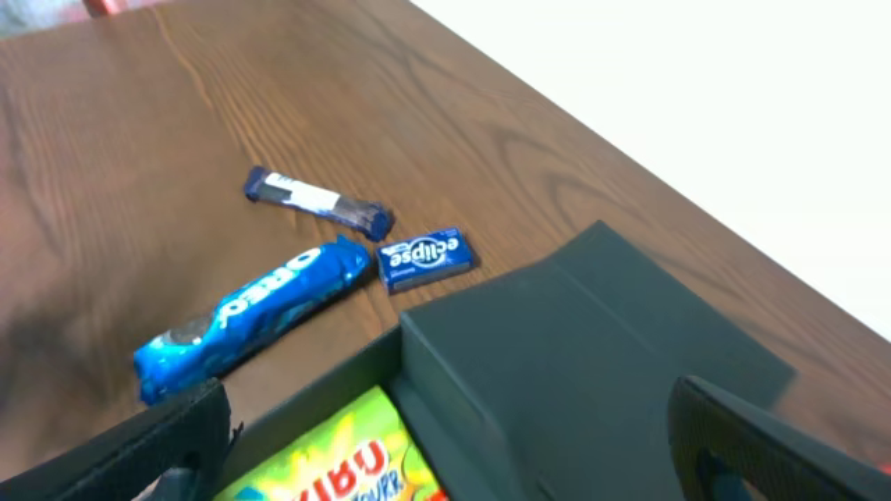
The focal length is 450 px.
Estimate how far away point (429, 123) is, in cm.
52.4
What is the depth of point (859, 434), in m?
0.330
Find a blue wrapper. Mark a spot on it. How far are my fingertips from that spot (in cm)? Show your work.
Where the fingertips would meet: at (440, 414), depth ≈ 9.5 cm
Blue wrapper: at (202, 347), depth ≈ 30.7 cm
Ahead = object depth - fingertip depth = 30.7 - 9.5 = 21.2 cm
Right of the fingertips ≈ -16.3 cm
Down from the fingertips ≈ 3.3 cm
Distance = √(ahead² + right² + down²) = √(21.2² + (-16.3)² + 3.3²) = 26.9 cm
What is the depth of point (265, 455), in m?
0.278
